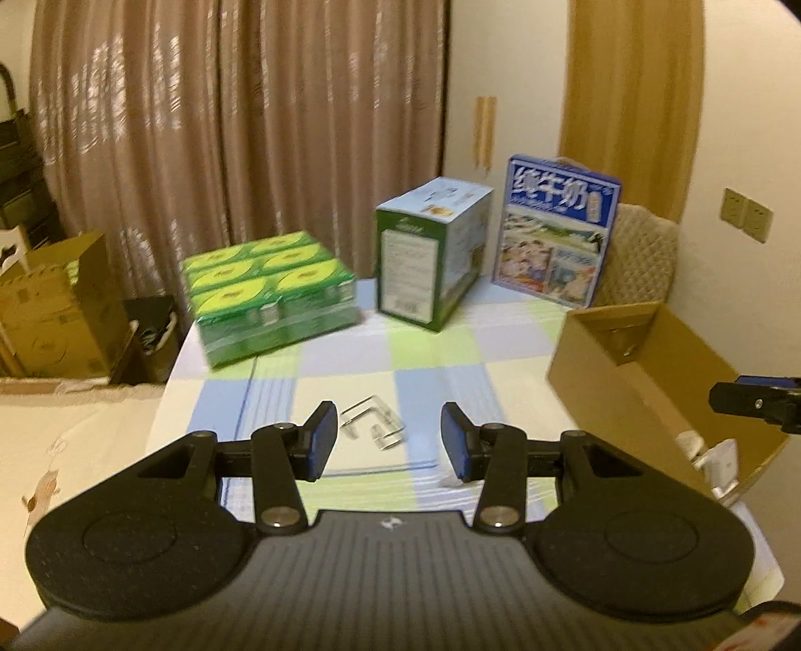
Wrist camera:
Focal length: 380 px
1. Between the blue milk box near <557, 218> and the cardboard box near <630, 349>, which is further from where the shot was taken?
the blue milk box
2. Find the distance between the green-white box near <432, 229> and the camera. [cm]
55.3 cm
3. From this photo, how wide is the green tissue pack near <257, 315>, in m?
0.116 m
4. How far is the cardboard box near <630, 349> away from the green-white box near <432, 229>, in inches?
15.8 in
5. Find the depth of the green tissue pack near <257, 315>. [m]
0.537 m
